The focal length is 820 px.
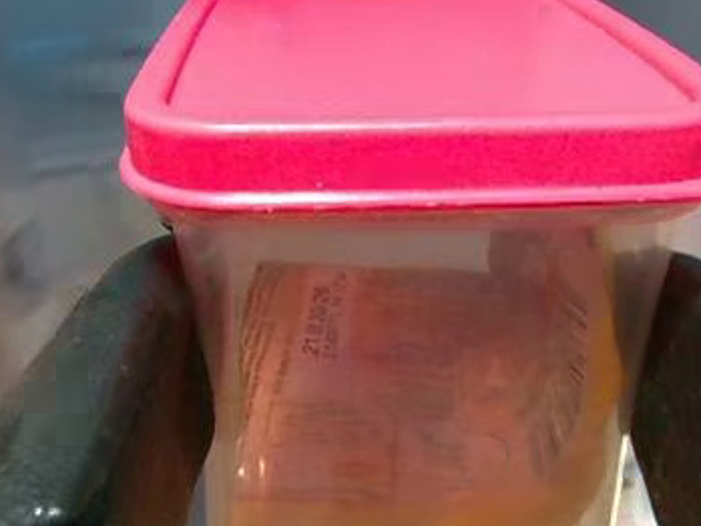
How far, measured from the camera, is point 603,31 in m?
0.111

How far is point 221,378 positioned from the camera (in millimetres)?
96

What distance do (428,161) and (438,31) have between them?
4.9cm

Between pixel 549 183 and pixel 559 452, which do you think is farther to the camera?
pixel 559 452

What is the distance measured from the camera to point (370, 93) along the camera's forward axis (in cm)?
8.0

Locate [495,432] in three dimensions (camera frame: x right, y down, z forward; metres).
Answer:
(0.018, 0.021, 0.102)

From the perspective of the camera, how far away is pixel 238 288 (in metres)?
0.085

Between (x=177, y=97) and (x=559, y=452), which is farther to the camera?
(x=559, y=452)

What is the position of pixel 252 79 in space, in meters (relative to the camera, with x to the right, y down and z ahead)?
(-0.011, -0.020, 0.087)

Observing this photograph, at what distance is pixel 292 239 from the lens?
0.265 ft

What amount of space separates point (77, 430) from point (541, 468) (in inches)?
2.43

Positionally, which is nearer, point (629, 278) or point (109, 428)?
point (109, 428)

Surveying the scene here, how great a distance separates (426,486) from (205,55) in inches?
2.45

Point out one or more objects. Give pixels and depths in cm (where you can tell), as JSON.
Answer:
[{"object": "pink lid", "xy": [430, 79], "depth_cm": 8.5}, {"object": "clear plastic container", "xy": [408, 400]}]

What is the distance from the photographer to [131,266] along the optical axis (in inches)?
3.46

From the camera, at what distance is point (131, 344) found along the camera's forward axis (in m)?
0.074

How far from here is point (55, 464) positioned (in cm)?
6.2

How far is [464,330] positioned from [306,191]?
2.9 cm
